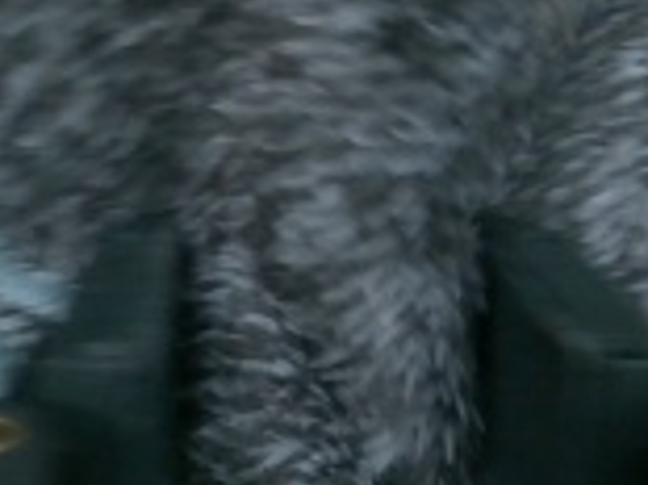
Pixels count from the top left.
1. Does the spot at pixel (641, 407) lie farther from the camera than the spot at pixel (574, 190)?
No.
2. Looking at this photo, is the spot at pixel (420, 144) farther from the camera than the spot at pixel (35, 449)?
Yes.
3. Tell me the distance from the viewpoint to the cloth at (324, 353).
9.0 centimeters.
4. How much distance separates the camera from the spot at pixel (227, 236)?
9.3 centimeters.
